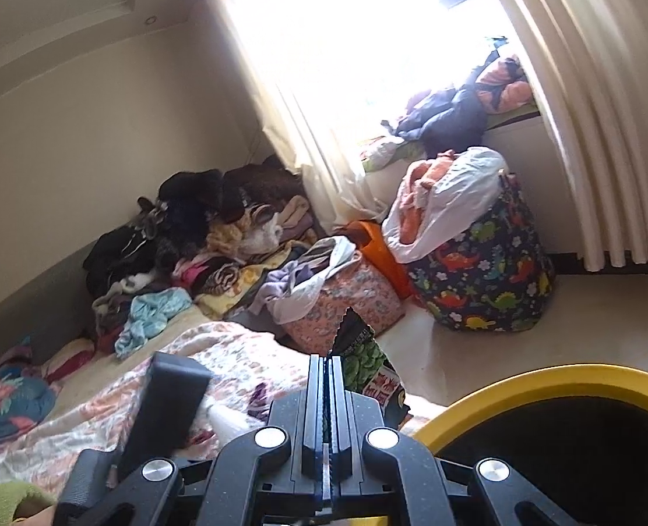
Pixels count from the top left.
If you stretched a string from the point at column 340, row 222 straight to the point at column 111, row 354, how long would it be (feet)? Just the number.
4.5
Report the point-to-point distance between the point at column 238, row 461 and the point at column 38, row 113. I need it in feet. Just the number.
10.4
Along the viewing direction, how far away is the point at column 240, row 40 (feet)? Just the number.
6.1
